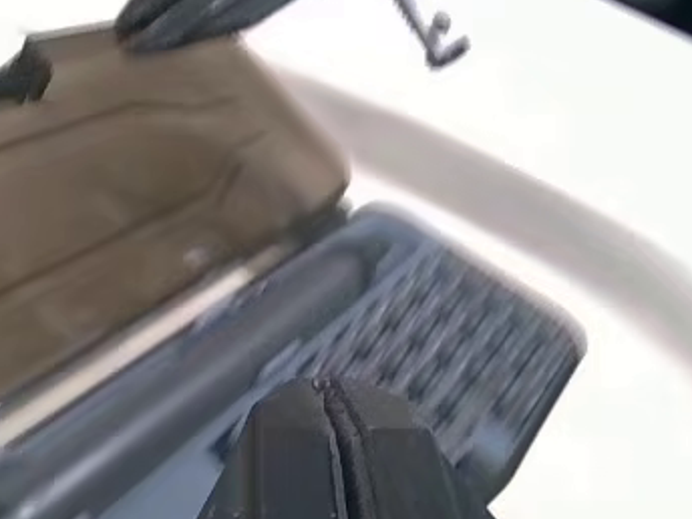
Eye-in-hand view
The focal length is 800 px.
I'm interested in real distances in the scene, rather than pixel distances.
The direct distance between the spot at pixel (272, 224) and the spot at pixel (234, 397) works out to 3.7 inches.
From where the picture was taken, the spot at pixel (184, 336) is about 8.2 inches away.
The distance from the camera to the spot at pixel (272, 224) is 10.9 inches.
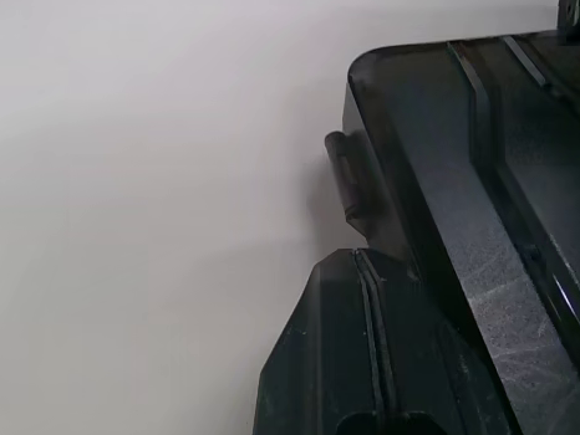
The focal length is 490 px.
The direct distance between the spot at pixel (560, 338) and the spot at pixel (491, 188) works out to 1.3 inches.
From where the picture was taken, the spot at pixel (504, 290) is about 3.2 inches away.
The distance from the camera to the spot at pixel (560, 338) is 3.0 inches.
